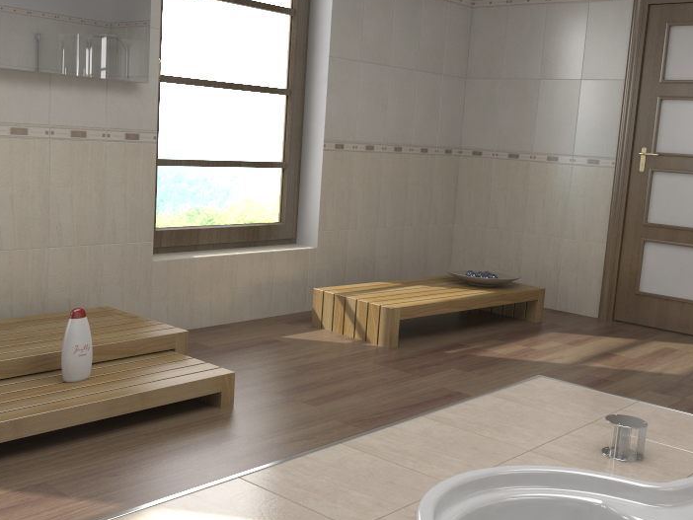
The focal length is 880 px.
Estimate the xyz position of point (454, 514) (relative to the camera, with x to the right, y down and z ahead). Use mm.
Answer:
(341, 803, 2761)

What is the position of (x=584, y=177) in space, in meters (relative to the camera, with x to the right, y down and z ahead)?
(1.60, -0.56, 5.92)

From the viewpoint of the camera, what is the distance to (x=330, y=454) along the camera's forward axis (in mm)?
3067

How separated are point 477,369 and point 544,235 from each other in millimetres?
2048

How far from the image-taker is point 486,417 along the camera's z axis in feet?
11.8

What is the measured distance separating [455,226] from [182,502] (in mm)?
4348

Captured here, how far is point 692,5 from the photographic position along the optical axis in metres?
5.41

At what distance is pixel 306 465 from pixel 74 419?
81 centimetres

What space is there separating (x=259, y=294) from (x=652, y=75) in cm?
284

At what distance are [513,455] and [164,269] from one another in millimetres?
2217

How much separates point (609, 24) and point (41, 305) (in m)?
3.95

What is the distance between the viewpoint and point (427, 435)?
3.34 meters

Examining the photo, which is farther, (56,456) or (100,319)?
(100,319)

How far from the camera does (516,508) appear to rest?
2.95 m

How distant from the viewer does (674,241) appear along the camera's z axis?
5569mm

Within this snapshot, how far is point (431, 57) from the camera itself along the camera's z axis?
6118 millimetres

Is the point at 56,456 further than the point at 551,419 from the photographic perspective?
No

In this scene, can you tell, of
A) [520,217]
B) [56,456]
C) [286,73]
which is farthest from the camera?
[520,217]

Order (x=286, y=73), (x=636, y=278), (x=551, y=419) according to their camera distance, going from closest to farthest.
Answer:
(x=551, y=419) → (x=286, y=73) → (x=636, y=278)

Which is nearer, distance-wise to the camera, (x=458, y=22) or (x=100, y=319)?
(x=100, y=319)

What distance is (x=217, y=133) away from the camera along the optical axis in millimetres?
4997

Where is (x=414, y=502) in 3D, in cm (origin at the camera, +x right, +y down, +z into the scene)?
(21, 75, 271)

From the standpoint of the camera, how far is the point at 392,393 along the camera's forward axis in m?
3.86
